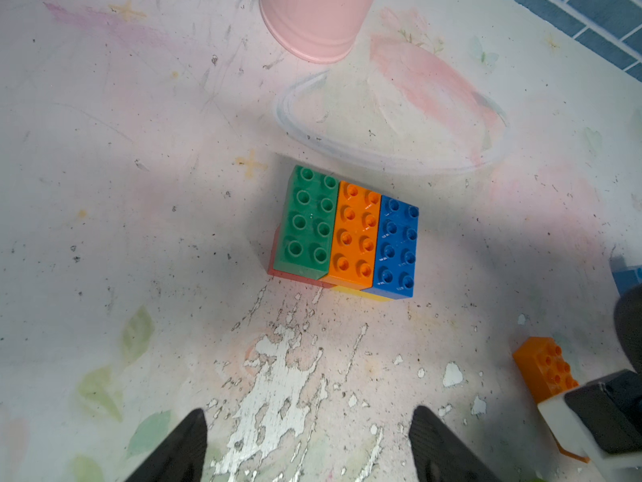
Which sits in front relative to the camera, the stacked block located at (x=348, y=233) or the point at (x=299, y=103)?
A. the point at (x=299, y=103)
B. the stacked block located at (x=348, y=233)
B. the stacked block located at (x=348, y=233)
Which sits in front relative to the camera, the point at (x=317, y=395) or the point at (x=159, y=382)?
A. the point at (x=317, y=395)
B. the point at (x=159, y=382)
B. the point at (x=159, y=382)
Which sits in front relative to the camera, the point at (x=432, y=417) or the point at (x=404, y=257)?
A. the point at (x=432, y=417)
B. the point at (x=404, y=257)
A. the point at (x=432, y=417)
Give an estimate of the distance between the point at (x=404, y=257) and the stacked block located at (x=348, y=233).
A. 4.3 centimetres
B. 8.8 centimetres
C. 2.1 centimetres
A. 4.3 centimetres
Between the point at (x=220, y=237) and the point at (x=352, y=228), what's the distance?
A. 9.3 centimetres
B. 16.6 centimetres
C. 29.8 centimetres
A. 9.3 centimetres
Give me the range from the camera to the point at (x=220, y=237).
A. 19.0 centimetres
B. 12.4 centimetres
A. 19.0 centimetres
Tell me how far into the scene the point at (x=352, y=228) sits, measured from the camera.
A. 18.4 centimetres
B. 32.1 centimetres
A. 18.4 centimetres
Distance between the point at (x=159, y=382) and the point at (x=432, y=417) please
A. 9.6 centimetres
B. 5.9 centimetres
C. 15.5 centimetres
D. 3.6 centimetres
C. 15.5 centimetres
